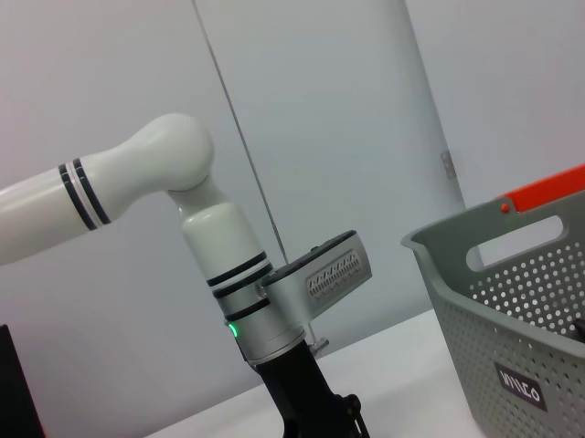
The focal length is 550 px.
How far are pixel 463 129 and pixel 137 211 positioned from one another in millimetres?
495

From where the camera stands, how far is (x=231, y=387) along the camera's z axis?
2.751 feet

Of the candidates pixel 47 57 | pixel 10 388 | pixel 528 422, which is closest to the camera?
pixel 528 422

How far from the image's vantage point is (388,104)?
2.786 ft

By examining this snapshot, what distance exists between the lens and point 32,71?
744 millimetres

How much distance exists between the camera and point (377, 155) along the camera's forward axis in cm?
85.8

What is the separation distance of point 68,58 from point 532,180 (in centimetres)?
67.7

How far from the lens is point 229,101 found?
2.638 feet

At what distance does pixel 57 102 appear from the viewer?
0.75 meters

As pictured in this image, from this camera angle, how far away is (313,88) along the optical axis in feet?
2.71

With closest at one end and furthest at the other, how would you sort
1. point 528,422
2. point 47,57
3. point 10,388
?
1. point 528,422
2. point 10,388
3. point 47,57

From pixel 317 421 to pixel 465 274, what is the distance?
212mm

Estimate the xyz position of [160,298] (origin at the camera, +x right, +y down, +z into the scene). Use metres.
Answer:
(-0.200, 0.114, 0.806)

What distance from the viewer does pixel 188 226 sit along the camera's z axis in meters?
0.48

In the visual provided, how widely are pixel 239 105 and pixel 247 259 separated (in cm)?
38.3

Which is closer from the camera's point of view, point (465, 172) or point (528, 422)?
point (528, 422)

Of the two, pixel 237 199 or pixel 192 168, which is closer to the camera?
pixel 192 168

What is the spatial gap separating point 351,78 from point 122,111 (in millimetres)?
336

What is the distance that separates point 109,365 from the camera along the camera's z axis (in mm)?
800

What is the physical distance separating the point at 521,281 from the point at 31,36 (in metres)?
0.68

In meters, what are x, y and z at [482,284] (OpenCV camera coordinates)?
(0.190, 0.066, 0.574)

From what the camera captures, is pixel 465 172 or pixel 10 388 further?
pixel 465 172

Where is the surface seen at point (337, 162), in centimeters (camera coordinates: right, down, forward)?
(6.0, -8.9, 84.7)
